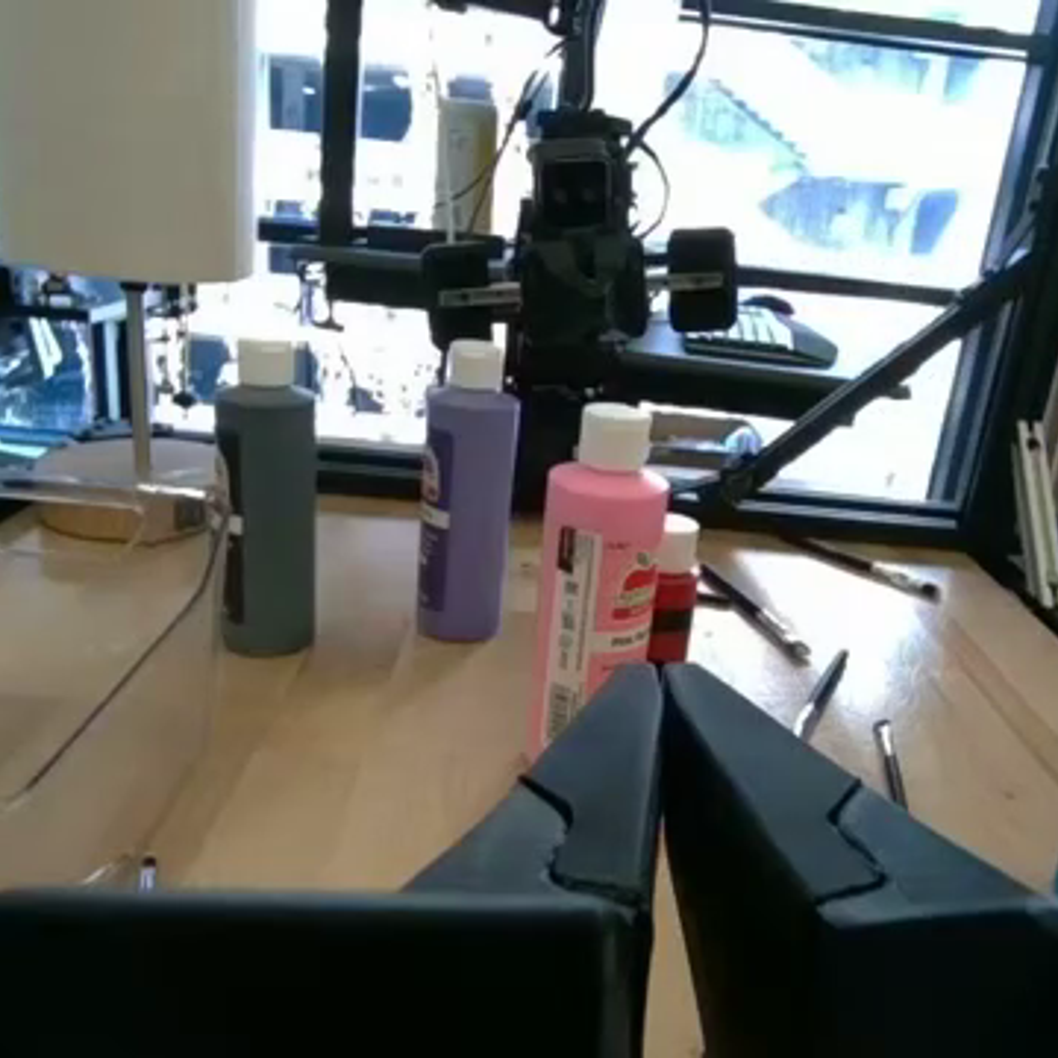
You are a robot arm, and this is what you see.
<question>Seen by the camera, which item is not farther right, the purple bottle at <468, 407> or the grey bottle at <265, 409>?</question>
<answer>the grey bottle</answer>
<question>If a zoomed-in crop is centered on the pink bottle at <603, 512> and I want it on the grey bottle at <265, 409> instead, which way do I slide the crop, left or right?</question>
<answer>left</answer>
